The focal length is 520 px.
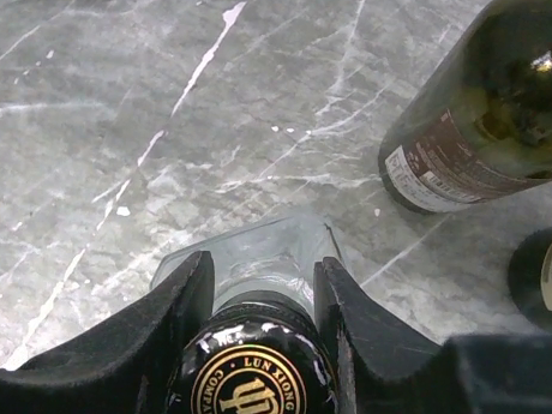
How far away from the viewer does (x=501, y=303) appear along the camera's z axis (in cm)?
35.9

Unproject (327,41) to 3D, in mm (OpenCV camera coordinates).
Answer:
(38, -122, 381)

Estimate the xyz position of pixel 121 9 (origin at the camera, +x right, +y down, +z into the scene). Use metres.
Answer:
(-0.114, -0.147, 0.385)

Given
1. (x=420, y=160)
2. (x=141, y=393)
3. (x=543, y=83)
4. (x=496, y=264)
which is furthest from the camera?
(x=496, y=264)

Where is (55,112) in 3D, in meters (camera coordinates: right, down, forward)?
(-0.159, -0.068, 0.377)

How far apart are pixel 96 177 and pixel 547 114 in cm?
29.5

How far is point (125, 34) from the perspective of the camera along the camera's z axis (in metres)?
0.383

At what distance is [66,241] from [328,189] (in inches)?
7.36

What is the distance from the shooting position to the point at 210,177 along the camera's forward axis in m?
0.370

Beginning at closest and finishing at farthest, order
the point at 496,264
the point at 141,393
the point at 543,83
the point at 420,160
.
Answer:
1. the point at 141,393
2. the point at 543,83
3. the point at 420,160
4. the point at 496,264

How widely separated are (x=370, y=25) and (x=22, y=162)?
27.1 cm

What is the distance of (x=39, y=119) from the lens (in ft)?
1.234

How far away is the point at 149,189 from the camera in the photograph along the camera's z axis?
0.370 metres

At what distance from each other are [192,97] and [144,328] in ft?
1.006

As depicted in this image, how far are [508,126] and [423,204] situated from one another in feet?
0.443

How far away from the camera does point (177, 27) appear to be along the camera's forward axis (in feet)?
1.258

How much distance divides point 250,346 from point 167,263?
10.41 inches

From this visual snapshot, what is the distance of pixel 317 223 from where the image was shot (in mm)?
365

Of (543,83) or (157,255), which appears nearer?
(543,83)

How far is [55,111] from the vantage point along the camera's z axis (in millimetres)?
377

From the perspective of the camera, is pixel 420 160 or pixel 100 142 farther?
pixel 100 142

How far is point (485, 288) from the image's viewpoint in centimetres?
36.0

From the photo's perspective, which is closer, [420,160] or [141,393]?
[141,393]
